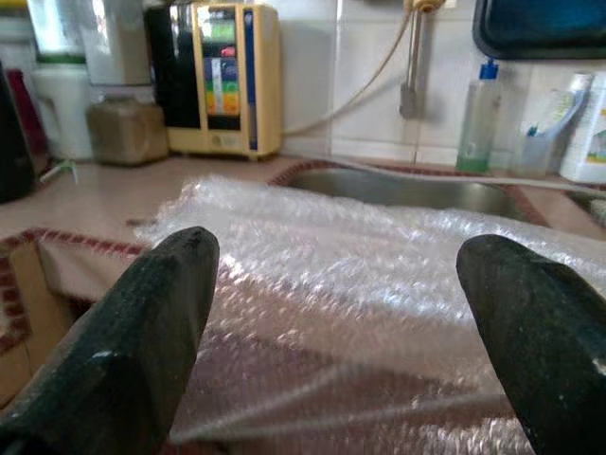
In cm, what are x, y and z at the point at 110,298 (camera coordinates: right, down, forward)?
(-3.3, 1.3, 6.6)

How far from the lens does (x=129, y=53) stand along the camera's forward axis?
2.319ft

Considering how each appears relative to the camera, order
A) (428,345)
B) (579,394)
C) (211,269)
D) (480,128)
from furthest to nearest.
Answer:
(480,128) > (428,345) > (211,269) > (579,394)

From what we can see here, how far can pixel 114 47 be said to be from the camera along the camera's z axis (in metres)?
0.679

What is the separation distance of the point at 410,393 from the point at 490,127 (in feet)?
1.860

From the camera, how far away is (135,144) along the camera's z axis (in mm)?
719

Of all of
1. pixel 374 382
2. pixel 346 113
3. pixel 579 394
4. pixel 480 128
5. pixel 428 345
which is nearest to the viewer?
pixel 579 394

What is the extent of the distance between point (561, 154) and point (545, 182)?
0.370 ft

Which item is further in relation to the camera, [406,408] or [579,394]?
[406,408]

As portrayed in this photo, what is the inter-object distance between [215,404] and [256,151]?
1.584 feet

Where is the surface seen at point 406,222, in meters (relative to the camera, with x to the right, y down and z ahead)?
(0.117, -0.001, 0.416)

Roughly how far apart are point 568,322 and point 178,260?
7.2cm

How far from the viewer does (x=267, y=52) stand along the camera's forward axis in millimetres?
717

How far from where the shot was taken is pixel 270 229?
40.7cm

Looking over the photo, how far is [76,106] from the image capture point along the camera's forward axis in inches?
28.97

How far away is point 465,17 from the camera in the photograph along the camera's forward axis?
0.728 meters

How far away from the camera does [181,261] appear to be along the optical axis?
0.258 feet

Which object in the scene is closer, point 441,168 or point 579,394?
point 579,394

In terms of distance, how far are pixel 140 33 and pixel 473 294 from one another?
0.814m

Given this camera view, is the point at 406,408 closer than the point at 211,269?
No

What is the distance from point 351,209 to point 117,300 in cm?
39.6

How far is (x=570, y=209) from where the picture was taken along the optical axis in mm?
581

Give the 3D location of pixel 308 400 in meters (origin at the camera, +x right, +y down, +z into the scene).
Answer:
(0.009, 0.186, 0.398)
